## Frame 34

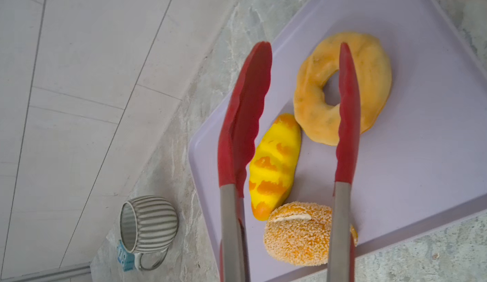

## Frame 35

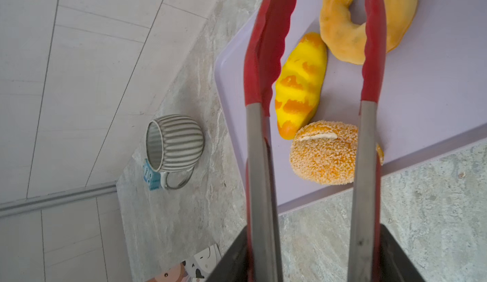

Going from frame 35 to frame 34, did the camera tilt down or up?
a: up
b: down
a
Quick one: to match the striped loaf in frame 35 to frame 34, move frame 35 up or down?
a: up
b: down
b
